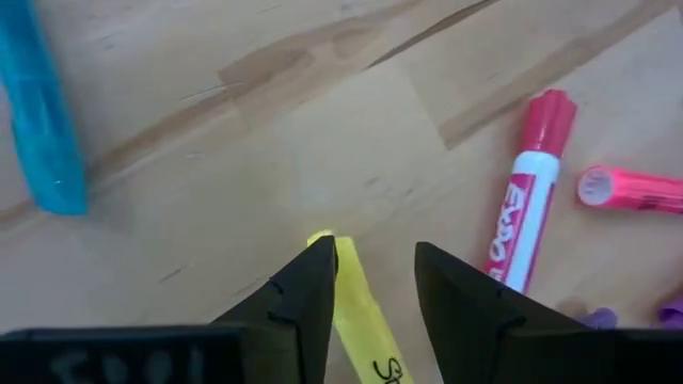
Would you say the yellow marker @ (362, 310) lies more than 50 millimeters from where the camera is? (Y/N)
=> Y
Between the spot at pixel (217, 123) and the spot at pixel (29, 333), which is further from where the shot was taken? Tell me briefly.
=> Probably the spot at pixel (217, 123).
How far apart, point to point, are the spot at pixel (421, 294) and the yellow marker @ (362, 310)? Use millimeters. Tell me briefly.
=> 25 millimeters
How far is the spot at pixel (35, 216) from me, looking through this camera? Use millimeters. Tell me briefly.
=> 96 millimeters, roughly.
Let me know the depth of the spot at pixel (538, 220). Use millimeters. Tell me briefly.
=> Approximately 129 millimeters.
